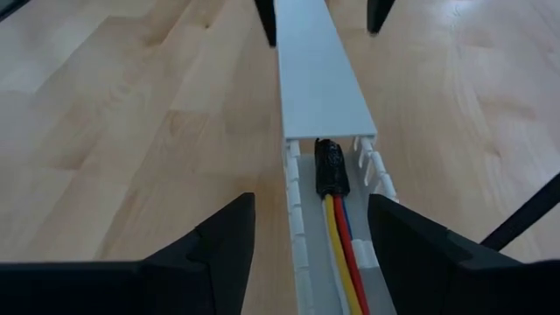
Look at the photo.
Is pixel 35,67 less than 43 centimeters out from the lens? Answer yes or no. yes
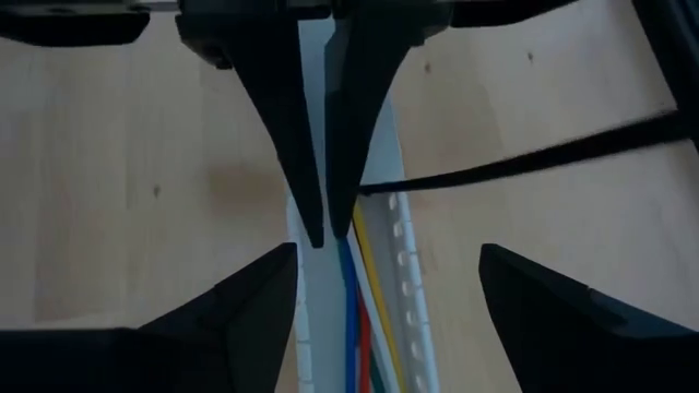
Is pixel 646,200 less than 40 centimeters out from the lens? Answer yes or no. yes
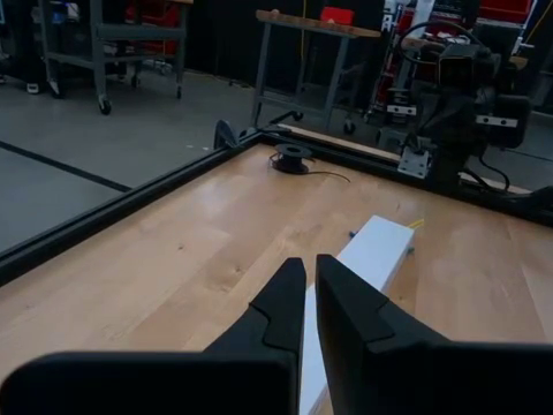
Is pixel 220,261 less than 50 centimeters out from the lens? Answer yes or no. yes
